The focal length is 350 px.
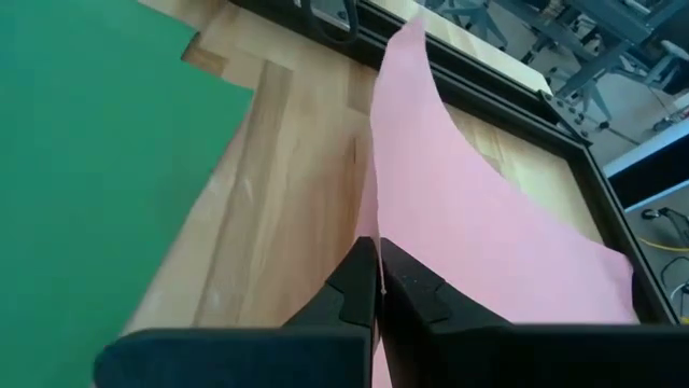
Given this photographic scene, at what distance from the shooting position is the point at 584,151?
377 millimetres

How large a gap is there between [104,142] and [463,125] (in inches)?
11.05

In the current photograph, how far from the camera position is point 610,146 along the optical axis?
2885 mm

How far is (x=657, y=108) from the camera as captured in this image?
3.106 metres

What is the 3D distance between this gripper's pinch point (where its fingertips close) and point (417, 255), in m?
0.110

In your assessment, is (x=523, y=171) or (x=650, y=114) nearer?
(x=523, y=171)

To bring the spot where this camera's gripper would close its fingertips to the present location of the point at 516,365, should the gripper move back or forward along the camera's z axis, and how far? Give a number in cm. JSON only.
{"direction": "back", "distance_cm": 7.2}

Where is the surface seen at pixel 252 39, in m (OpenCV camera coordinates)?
(-0.067, -0.117, 0.259)

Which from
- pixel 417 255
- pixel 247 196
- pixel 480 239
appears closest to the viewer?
pixel 247 196

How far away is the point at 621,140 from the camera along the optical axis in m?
3.079

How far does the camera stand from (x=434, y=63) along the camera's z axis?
35.8 centimetres

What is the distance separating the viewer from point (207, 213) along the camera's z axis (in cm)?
17.1

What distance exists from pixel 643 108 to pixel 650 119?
0.514 feet

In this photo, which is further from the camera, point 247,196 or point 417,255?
point 417,255

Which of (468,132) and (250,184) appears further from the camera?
(468,132)

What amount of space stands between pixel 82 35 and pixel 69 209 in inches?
4.39

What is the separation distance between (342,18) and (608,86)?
3.635 meters

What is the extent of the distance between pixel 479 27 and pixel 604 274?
3068 mm

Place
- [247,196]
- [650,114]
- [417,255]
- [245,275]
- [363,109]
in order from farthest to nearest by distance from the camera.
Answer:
[650,114] → [363,109] → [417,255] → [247,196] → [245,275]

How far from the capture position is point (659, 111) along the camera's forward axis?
3121mm

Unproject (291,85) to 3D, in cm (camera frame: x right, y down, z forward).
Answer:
(-3.7, -8.0, 25.1)

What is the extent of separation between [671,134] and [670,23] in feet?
6.353

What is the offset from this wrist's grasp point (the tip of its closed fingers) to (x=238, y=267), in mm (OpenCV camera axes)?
(-59, 14, 55)

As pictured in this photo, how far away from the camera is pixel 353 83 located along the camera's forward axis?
0.288 meters

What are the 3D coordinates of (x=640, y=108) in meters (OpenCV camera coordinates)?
(2.648, -0.793, 3.102)

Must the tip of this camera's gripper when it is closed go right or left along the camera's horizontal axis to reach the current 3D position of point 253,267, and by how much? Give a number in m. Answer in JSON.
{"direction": "left", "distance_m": 0.053}

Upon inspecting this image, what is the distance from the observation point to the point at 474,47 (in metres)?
0.450
